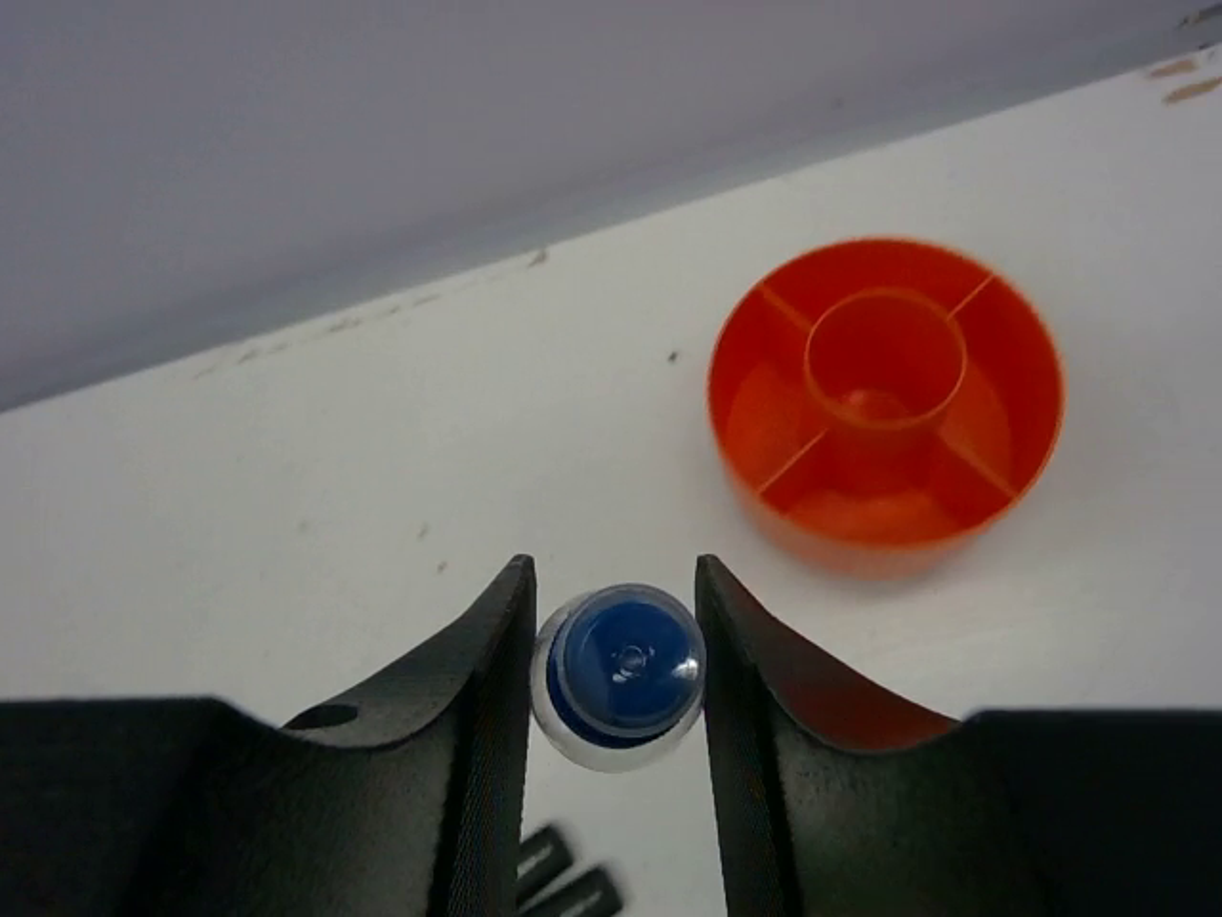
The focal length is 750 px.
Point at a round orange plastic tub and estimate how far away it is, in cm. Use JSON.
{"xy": [860, 551], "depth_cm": 30.7}
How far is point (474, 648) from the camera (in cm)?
9.9
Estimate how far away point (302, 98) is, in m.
0.412
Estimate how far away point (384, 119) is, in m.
0.434
